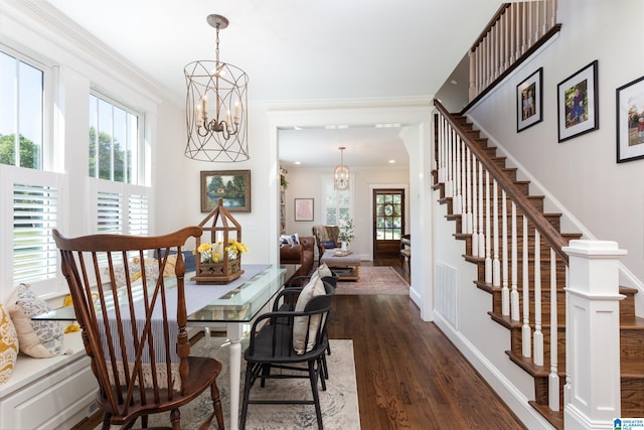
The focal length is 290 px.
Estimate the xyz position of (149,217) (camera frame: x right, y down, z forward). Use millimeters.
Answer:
(-1824, 21, 3105)

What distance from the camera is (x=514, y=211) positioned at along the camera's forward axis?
6.07ft

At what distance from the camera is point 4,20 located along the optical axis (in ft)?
5.80

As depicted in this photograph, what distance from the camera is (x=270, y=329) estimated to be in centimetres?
206

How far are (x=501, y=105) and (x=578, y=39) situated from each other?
1.15 meters

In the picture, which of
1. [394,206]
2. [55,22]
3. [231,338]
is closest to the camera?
[231,338]

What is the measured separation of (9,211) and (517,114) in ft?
14.5

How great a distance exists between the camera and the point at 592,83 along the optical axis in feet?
7.34

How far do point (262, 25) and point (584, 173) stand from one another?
2.77 m

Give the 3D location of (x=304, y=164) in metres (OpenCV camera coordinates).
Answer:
(-0.48, -1.38, 8.05)

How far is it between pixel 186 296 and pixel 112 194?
59.0 inches

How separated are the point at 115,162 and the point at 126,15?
128 cm

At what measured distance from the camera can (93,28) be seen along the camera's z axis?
2.20m

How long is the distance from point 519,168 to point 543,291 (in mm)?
1676

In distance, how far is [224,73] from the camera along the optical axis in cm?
287

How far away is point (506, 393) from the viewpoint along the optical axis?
1931 millimetres

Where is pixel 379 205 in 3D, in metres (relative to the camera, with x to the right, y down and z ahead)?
(1.70, -0.27, 8.62)

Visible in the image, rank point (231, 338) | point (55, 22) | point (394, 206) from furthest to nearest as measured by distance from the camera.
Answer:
point (394, 206) > point (55, 22) > point (231, 338)

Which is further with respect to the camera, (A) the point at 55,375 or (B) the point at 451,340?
(B) the point at 451,340

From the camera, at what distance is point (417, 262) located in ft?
13.2

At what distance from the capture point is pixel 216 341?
2.93 metres

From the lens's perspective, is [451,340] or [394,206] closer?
[451,340]

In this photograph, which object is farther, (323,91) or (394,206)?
(394,206)
